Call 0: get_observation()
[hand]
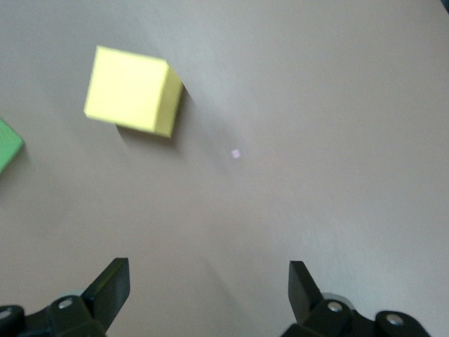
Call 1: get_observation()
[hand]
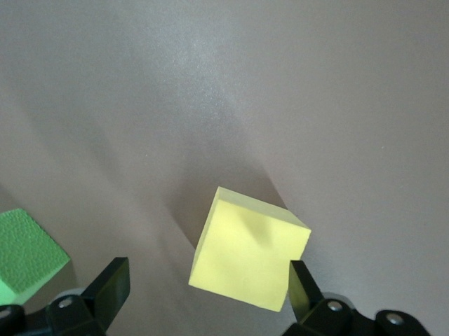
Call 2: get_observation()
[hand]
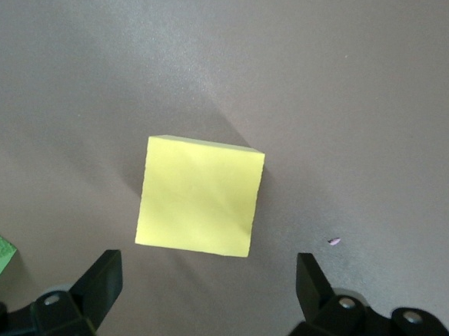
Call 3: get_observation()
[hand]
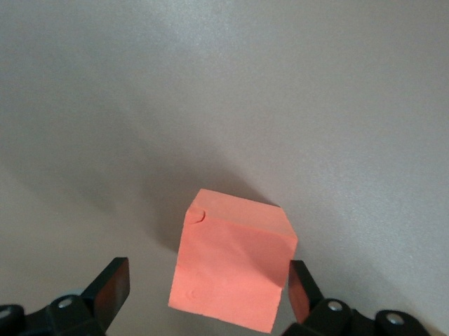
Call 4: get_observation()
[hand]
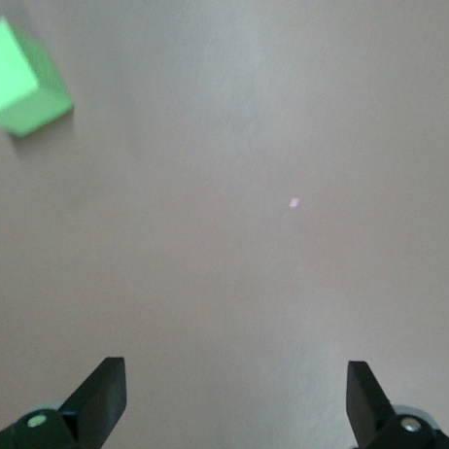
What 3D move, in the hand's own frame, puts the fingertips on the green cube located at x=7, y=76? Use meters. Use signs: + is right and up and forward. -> [-0.201, 0.183, 0.163]
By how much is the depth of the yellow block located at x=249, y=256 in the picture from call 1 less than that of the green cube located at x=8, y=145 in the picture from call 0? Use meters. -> 0.115
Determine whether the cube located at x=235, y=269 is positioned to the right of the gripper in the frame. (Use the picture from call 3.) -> Yes.
